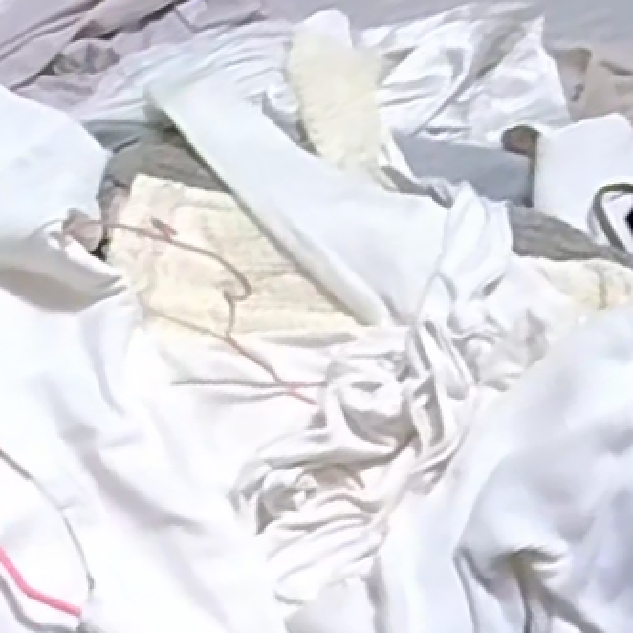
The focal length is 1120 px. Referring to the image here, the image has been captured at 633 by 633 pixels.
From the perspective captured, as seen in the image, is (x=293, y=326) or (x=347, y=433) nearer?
(x=347, y=433)

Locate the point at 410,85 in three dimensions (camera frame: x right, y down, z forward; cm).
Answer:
(9.0, -22.7, 112.1)

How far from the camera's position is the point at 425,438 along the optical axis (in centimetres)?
82.6

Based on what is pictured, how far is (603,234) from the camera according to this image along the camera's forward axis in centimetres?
93.2

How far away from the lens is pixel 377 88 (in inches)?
44.96

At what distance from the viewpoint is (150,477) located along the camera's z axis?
84.0cm

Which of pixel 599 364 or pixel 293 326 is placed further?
pixel 293 326

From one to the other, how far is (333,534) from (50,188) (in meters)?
0.368

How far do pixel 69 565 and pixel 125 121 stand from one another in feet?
1.537

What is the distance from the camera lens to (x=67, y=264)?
89.6 centimetres

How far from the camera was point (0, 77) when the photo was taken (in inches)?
43.98

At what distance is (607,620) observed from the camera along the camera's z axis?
2.460 feet

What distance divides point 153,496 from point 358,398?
170 mm

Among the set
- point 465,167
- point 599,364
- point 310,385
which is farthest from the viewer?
point 465,167

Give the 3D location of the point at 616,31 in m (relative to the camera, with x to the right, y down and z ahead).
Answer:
(0.341, -0.326, 1.332)

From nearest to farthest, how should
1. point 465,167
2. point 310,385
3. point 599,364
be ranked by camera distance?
point 599,364 < point 310,385 < point 465,167

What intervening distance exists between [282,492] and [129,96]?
46.8 cm

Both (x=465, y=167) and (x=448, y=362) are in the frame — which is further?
(x=465, y=167)

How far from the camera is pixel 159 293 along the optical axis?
3.142 ft

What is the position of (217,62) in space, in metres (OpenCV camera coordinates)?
(-0.099, -0.251, 1.104)

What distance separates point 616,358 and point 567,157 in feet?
0.909

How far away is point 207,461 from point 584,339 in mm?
295

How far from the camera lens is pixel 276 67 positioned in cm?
110.0
